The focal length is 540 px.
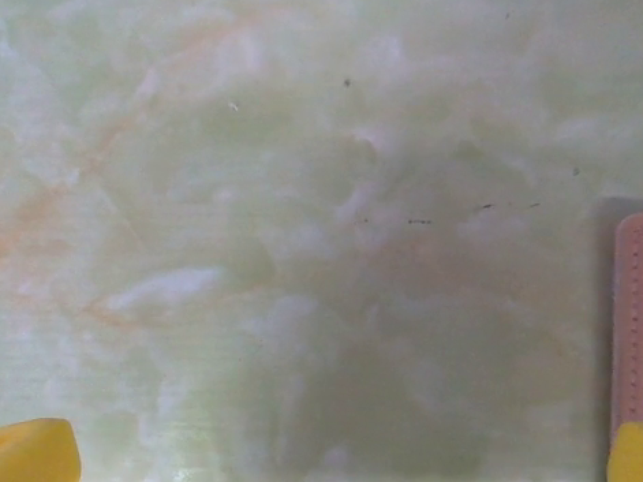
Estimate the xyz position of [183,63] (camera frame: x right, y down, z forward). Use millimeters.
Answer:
(-36, -47, 143)

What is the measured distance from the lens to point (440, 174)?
0.13m

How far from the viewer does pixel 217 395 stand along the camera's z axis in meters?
0.13

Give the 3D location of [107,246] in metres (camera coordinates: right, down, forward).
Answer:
(-0.055, 0.001, 0.140)

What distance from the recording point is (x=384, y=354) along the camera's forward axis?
0.430ft

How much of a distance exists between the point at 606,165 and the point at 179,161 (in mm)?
108

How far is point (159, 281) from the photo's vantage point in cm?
13.8

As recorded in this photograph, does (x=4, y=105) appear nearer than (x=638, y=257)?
No

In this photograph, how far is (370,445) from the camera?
12.9cm

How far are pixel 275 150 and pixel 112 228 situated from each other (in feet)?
0.15

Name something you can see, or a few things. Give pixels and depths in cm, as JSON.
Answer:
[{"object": "table", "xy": [240, 191], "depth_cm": 13.8}]

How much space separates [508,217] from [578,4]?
58 millimetres

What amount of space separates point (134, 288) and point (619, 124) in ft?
0.42

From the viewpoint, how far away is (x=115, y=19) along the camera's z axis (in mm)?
146

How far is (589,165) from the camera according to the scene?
131 millimetres

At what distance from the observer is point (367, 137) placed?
0.448ft
